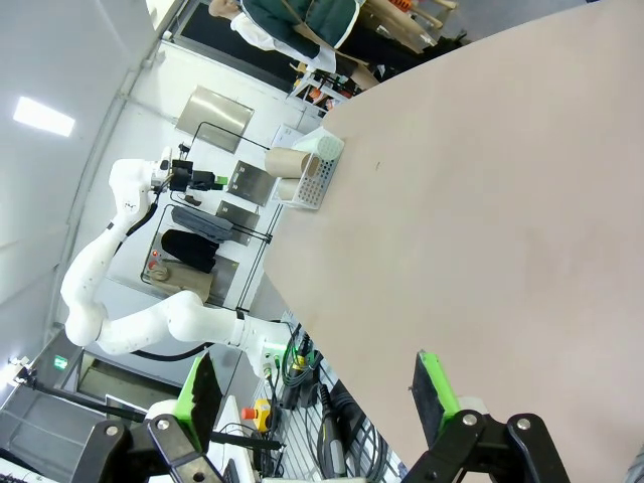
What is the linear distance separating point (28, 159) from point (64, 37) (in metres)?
0.950

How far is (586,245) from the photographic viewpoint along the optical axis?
0.255 meters

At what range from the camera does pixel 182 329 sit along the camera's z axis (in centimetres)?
93.6

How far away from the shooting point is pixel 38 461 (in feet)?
6.433

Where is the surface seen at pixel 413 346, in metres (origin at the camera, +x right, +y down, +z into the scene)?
(0.109, 0.109, 0.421)

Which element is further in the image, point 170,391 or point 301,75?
point 170,391

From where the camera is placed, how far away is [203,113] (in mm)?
3825

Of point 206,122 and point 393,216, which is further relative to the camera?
point 206,122

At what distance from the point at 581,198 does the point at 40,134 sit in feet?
10.220

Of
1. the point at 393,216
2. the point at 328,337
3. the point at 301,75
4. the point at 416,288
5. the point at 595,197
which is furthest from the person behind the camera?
the point at 301,75

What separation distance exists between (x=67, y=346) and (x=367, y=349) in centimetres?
476.3

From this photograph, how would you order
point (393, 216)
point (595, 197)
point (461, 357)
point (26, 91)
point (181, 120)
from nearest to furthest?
1. point (595, 197)
2. point (461, 357)
3. point (393, 216)
4. point (26, 91)
5. point (181, 120)

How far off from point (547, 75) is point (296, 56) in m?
2.264

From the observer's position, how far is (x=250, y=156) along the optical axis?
13.413ft

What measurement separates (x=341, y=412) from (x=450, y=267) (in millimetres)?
463

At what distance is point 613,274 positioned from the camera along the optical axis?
8.76 inches

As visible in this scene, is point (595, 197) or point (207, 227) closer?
point (595, 197)

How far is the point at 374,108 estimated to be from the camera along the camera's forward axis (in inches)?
31.65

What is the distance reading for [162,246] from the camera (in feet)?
12.819

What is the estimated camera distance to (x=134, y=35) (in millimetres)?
2796

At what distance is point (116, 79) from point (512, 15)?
3550 millimetres

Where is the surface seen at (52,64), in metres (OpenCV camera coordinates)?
(-1.850, -1.309, 1.766)

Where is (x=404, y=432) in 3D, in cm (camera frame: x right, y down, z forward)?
(9.3, 20.1, 37.7)
